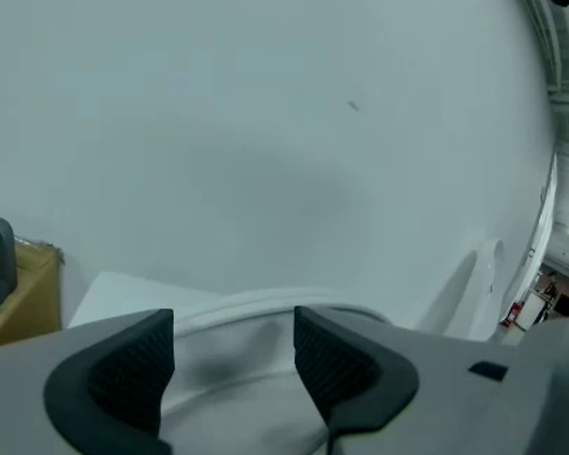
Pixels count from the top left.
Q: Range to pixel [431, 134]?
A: ~46.4 centimeters
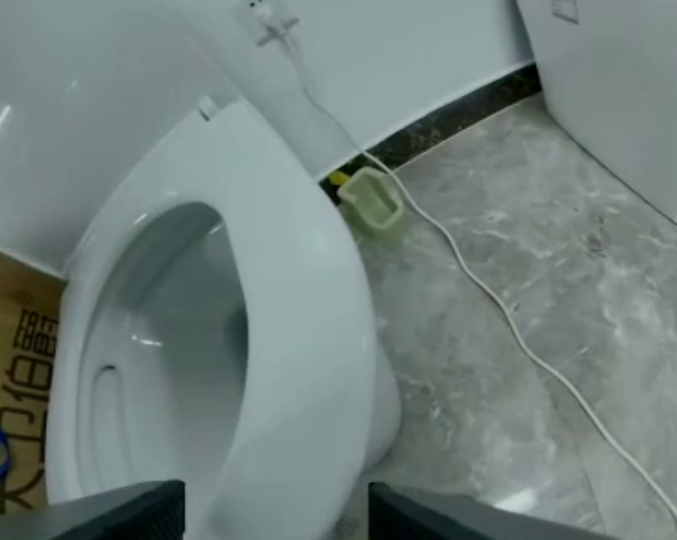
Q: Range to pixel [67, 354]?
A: ~20.9 centimeters
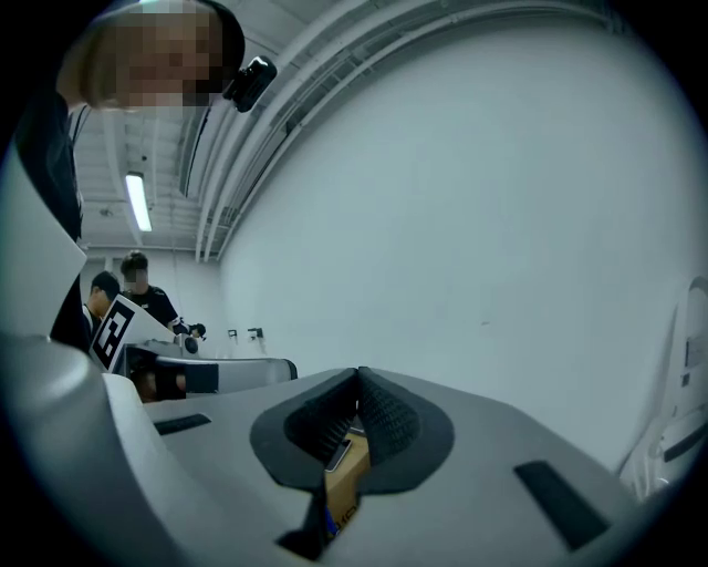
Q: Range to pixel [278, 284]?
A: ~123.8 centimeters
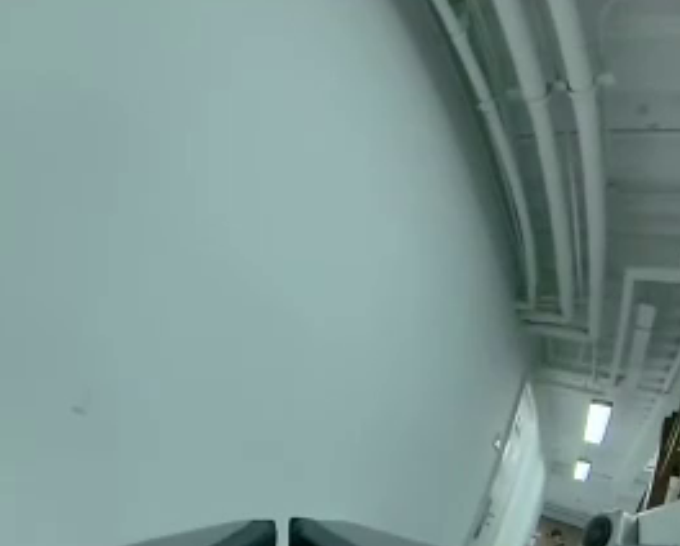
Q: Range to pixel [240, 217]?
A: ~76.5 centimeters
